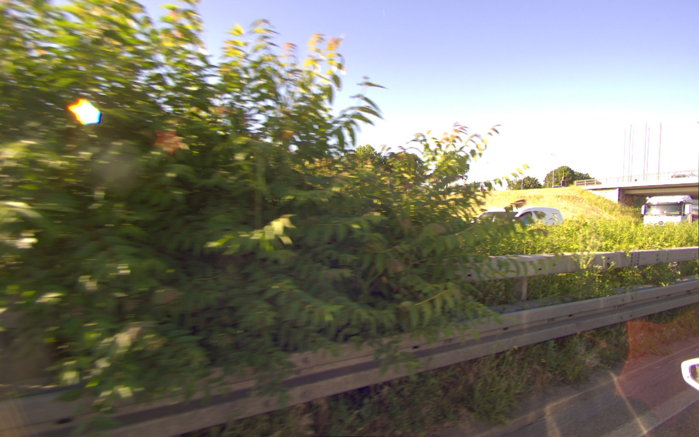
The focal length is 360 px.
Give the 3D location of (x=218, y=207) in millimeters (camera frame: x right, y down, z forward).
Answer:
(-700, -67, 1885)

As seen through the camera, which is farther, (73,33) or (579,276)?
(579,276)

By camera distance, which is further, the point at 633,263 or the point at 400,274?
the point at 633,263

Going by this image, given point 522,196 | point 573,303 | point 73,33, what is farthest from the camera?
point 573,303

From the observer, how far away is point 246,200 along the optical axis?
76.5 inches

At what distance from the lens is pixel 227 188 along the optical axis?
1.91 meters

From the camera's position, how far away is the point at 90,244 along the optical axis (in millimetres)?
1516

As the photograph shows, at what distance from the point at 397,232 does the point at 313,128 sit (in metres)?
0.79

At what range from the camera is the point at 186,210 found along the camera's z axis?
1.91m

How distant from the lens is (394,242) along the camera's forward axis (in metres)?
2.02

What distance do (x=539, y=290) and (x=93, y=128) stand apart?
431 centimetres

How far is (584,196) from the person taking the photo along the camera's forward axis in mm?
57635

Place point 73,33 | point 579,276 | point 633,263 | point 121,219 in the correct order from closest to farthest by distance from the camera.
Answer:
point 73,33 < point 121,219 < point 579,276 < point 633,263

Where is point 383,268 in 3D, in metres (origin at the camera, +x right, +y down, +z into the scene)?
(0.21, 0.31, 2.40)

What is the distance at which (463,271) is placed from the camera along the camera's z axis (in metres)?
2.22

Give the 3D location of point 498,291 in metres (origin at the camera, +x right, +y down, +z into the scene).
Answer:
(1.40, 0.64, 3.42)

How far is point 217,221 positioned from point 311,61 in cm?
87

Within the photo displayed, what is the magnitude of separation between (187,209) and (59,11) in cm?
101

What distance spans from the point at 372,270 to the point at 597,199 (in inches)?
2579

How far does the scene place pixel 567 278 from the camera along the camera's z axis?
14.1ft

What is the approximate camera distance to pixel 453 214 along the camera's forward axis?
2.50m

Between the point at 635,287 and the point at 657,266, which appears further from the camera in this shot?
the point at 657,266

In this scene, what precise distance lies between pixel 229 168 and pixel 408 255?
1.25 m
